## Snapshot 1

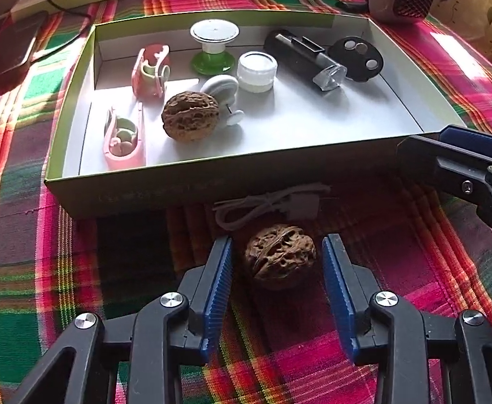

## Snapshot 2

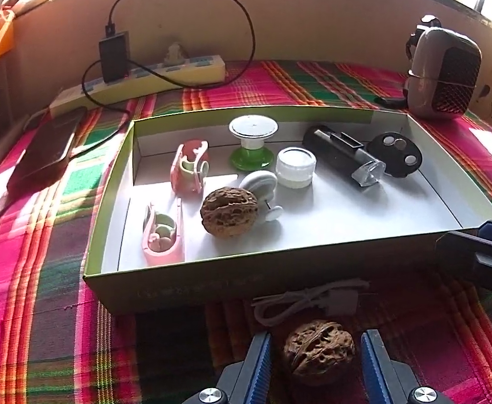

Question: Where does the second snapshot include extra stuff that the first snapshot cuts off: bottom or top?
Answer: Top

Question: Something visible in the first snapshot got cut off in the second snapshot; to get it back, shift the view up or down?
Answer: Down

